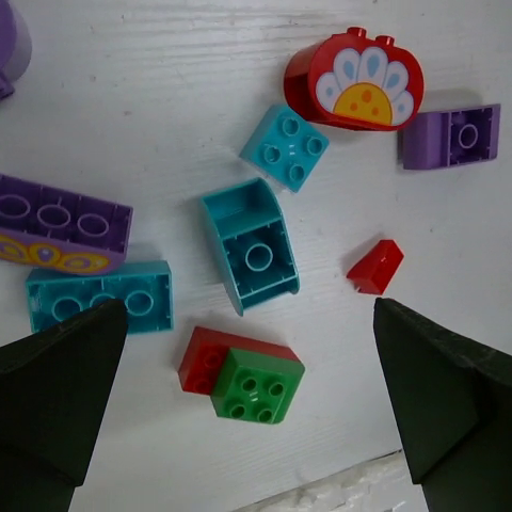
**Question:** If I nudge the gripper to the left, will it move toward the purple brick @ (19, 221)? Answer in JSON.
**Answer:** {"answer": true}

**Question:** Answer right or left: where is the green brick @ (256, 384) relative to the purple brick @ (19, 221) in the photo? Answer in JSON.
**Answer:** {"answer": "right"}

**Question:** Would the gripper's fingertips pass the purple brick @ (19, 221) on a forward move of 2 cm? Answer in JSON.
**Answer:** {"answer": false}

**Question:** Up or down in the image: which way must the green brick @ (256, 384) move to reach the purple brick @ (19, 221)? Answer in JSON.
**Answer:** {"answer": "up"}

